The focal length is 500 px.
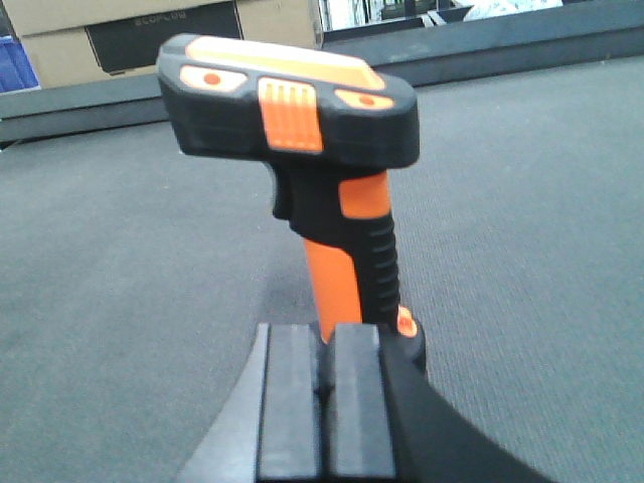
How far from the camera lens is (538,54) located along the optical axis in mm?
749

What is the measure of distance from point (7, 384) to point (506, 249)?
1.133 ft

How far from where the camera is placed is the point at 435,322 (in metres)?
0.308

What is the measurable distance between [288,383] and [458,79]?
756mm

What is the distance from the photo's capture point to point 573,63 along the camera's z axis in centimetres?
75.0

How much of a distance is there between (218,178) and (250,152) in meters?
0.393

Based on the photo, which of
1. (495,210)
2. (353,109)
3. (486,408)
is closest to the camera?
(353,109)

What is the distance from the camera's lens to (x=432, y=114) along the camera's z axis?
0.658 metres

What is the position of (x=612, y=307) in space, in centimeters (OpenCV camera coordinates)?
(16.7, 4.7, 29.5)

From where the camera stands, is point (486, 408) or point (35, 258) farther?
point (35, 258)

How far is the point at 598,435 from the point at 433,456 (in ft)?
0.637

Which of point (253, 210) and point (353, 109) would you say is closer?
point (353, 109)

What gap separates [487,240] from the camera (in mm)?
378

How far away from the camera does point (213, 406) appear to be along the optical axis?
0.908ft

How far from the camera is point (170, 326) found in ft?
1.134

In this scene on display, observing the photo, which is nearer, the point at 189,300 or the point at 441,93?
the point at 189,300

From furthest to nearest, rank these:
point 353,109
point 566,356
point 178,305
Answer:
point 178,305 > point 566,356 > point 353,109

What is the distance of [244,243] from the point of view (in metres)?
0.434

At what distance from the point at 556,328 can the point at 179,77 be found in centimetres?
23.9

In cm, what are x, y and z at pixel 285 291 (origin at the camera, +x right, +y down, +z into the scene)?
(-2.9, 4.7, 36.2)

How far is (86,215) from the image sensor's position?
21.37 inches

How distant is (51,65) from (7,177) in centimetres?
23.0

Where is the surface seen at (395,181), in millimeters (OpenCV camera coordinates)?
(71, -44, 497)
